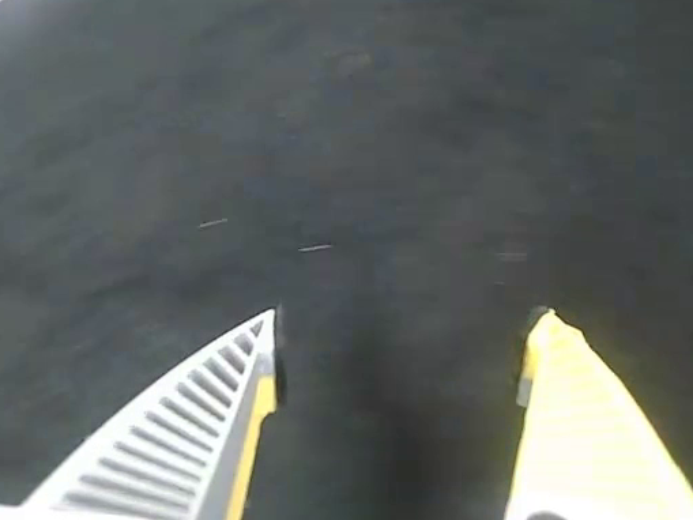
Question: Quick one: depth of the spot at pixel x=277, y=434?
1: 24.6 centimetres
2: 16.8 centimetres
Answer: 2

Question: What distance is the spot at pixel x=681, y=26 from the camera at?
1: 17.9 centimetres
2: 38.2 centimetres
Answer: 1

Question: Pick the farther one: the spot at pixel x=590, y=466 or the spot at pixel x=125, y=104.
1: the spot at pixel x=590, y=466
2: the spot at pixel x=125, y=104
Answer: 2

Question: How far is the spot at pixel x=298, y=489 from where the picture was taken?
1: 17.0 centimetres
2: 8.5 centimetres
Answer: 1

